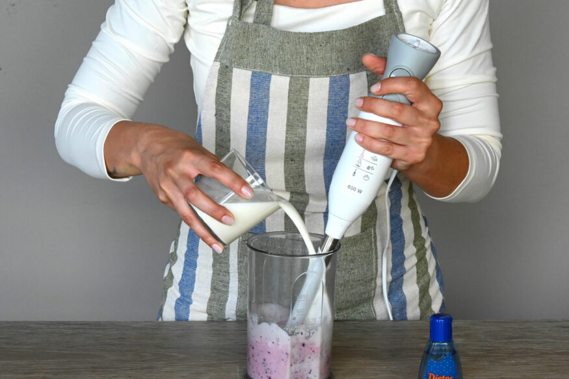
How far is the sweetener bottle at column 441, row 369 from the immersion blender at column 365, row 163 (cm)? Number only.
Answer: 22.3
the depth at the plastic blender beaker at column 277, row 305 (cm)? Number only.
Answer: 116.4
